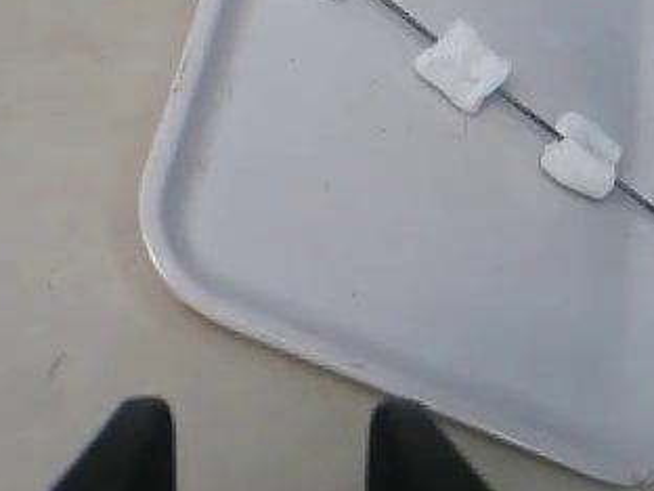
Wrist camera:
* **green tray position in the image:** can't see any green tray
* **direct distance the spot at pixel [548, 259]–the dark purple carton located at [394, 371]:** not in the image
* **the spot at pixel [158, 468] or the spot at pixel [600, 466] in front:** the spot at pixel [158, 468]
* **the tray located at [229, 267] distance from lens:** 29.1 cm
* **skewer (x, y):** [395, 11]
